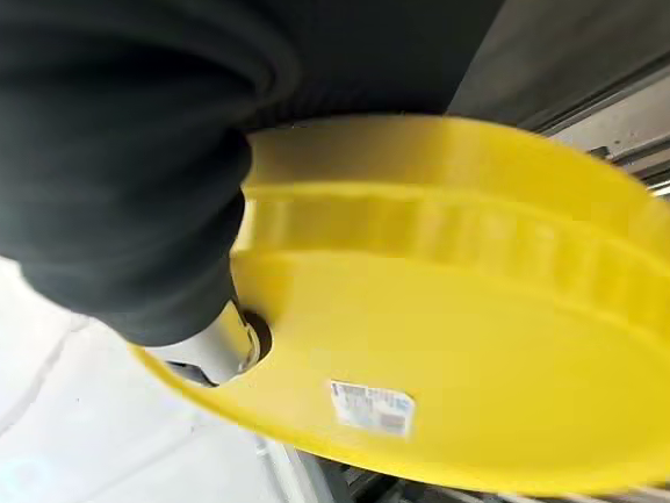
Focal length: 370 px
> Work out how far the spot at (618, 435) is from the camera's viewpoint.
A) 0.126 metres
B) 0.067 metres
A
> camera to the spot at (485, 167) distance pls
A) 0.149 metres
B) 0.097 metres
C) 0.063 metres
C
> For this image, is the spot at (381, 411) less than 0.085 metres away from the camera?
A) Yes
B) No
B
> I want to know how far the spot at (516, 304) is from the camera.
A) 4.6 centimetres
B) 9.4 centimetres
B
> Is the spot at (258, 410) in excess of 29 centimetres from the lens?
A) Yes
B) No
B
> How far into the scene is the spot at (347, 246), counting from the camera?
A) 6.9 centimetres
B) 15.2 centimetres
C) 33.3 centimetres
A
